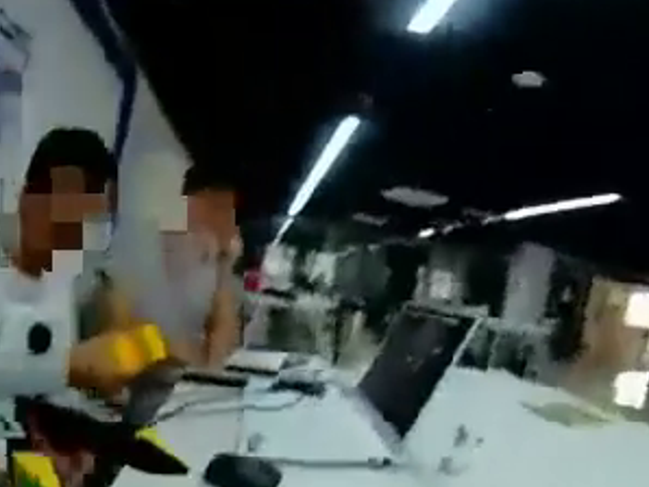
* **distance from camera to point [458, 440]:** 67.0 centimetres
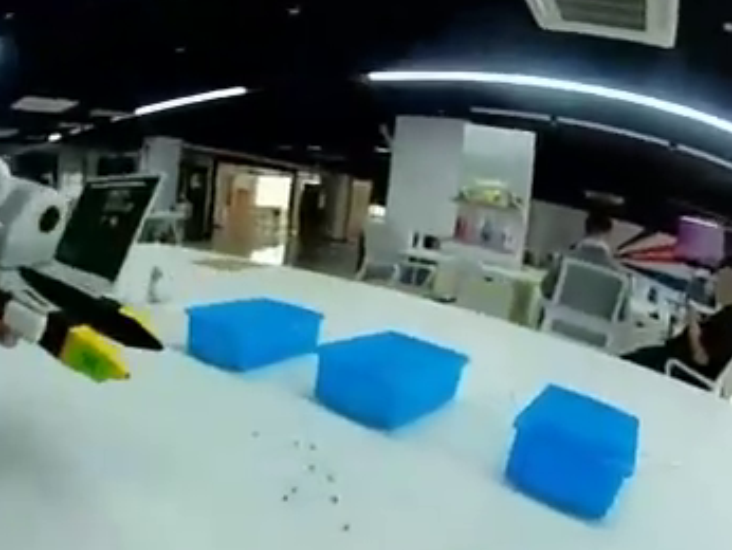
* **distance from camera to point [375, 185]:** 483.9 centimetres
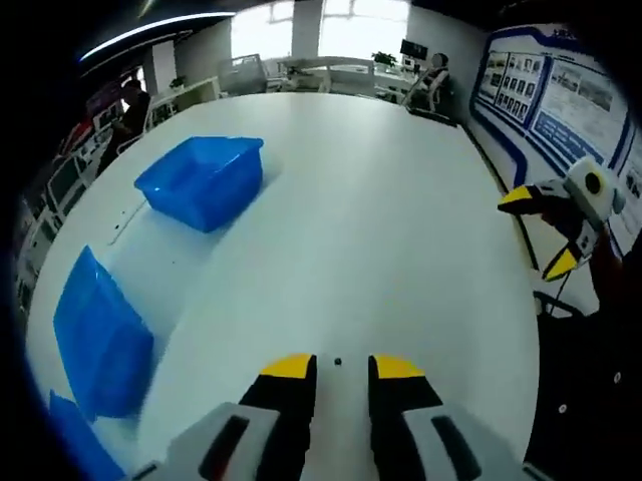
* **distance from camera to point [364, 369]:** 13.7 centimetres
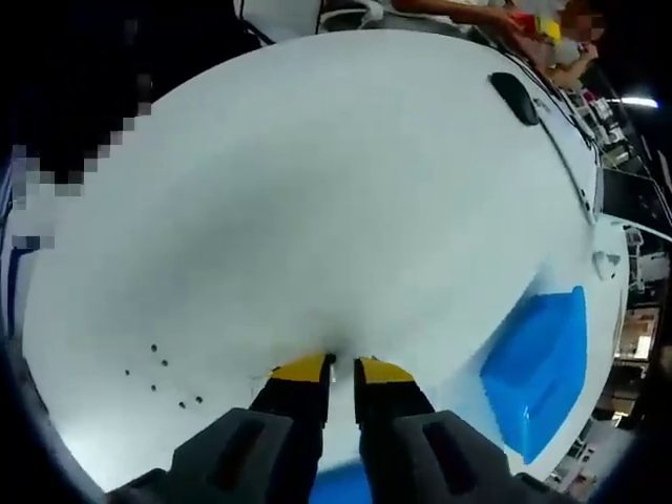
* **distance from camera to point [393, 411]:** 6.4 centimetres
